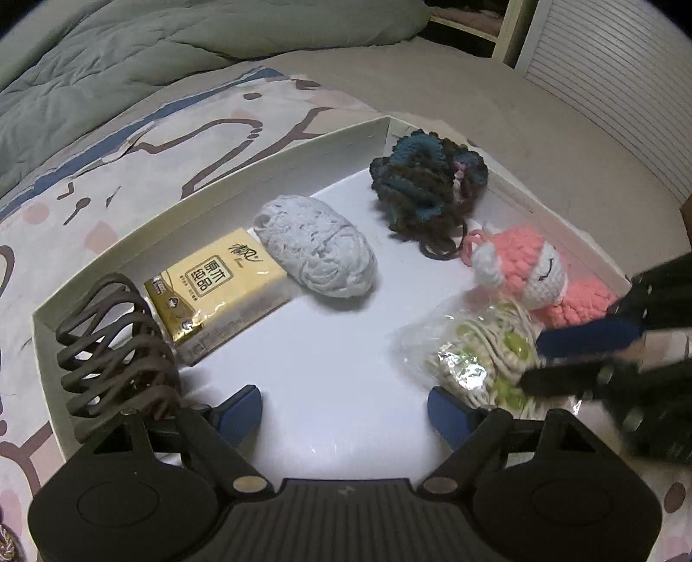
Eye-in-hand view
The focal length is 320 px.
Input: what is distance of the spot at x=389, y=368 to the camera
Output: It's roughly 17.8cm from the lens.
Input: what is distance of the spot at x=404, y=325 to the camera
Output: It's roughly 19.2cm from the lens.
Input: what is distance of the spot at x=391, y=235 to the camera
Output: It's roughly 23.0cm from the lens.
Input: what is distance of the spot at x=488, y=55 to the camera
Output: It's roughly 64.9cm from the lens.
